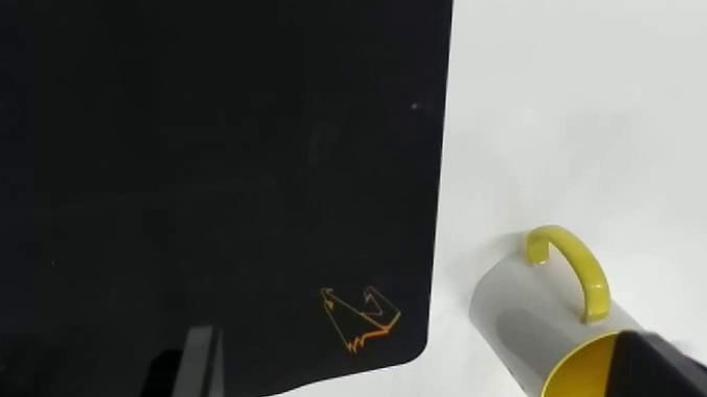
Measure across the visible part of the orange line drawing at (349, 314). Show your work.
Physical size ≈ 4.0 cm
Opposite edges: (332, 324), (383, 296)
Size in pixels = √((383 − 332)² + (324 − 296)²) = 58 px
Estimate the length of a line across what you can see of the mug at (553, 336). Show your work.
Physical size ≈ 8.0 cm
Opposite edges: (509, 370), (609, 296)
Size in pixels = √((609 − 509)² + (370 − 296)²) = 124 px
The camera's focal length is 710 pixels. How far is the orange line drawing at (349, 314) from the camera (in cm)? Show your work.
Depth = focal length × physical size / size in pixels = 710 × 4.0 / 58 = 49.0 cm
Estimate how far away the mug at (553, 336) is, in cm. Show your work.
Depth = focal length × physical size / size in pixels = 710 × 8.0 / 124 = 45.8 cm
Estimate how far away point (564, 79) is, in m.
0.430
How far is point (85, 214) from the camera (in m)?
0.406
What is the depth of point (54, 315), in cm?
43.7
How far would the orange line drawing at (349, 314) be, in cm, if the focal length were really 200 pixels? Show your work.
Depth = focal length × physical size / size in pixels = 200 × 4.0 / 58 = 13.8 cm
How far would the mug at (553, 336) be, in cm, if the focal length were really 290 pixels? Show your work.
Depth = focal length × physical size / size in pixels = 290 × 8.0 / 124 = 18.7 cm
